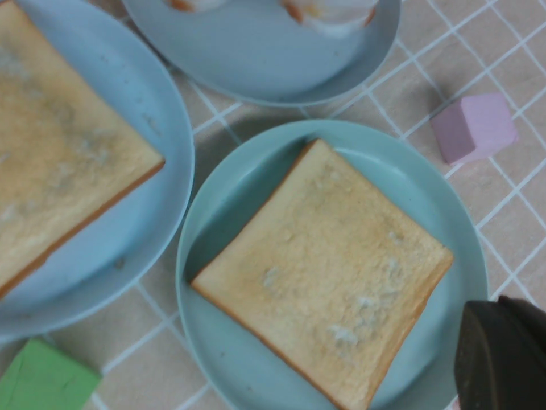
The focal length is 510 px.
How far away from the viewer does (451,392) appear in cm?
28.4

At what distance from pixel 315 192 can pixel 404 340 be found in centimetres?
9.7

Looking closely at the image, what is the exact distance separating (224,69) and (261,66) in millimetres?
24

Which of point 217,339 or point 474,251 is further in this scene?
point 474,251

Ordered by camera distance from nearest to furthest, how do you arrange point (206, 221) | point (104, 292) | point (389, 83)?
point (104, 292) → point (206, 221) → point (389, 83)

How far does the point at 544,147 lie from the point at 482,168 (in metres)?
0.061

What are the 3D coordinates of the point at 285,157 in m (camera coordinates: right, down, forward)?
(0.008, -0.029, 0.311)

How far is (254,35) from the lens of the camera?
33.3cm

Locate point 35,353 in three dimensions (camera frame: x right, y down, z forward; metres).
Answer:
(-0.101, 0.063, 0.224)

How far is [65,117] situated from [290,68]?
0.141m

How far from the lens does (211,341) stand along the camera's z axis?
0.272 meters

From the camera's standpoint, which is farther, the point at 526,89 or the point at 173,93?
the point at 526,89

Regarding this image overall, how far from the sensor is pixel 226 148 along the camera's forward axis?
12.15 inches

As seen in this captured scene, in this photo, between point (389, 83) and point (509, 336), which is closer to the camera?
point (509, 336)

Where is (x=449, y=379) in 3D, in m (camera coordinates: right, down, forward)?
(0.101, 0.100, 0.291)

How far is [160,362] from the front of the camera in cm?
26.7

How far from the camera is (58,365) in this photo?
0.225 meters

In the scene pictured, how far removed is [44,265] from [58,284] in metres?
0.012

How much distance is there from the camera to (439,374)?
296 millimetres

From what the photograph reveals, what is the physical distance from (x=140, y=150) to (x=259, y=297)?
0.099 m

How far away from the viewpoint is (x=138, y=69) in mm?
297

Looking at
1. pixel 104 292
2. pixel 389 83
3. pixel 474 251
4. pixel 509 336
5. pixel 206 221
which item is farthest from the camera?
pixel 389 83

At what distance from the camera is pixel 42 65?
10.70 inches
